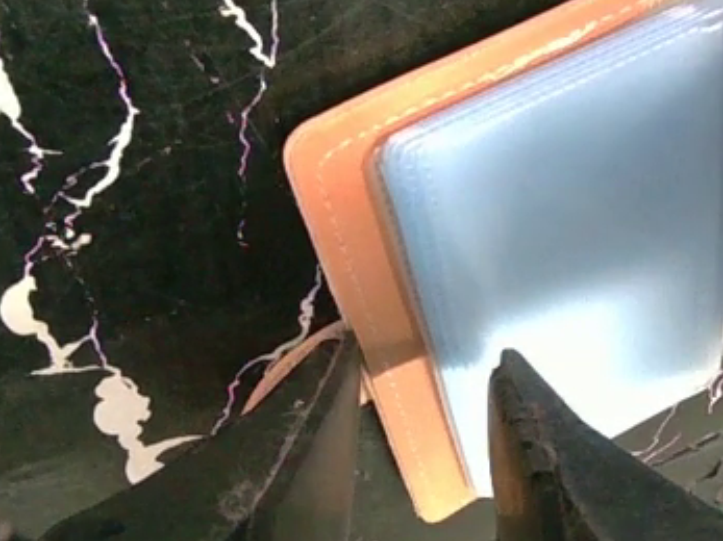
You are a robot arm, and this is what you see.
* **farther target (the point at (303, 213), the point at (582, 514)):** the point at (303, 213)
* **the point at (374, 42) range from camera:** 12 centimetres
* **true distance the point at (374, 42) to the point at (646, 107):** 5 centimetres
* **the point at (255, 82) camera distance:** 12 centimetres
